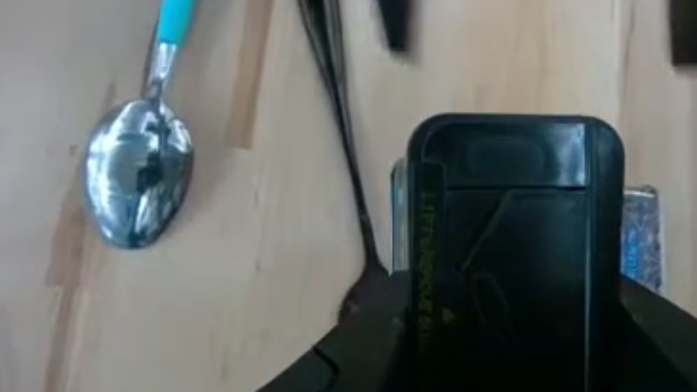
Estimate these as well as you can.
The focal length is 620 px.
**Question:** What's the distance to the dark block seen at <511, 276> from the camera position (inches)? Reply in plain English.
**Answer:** The distance between the lens and the dark block seen at <511, 276> is 3.2 inches.

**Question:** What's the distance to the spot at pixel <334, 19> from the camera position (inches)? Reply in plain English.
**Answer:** The distance between the lens and the spot at pixel <334, 19> is 11.2 inches.

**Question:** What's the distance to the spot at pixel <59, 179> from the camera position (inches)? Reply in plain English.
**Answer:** The distance between the lens and the spot at pixel <59, 179> is 10.2 inches.

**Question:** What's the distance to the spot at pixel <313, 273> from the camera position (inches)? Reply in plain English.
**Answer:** The distance between the lens and the spot at pixel <313, 273> is 10.5 inches.

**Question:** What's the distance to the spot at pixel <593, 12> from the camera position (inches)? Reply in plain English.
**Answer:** The distance between the lens and the spot at pixel <593, 12> is 12.2 inches.

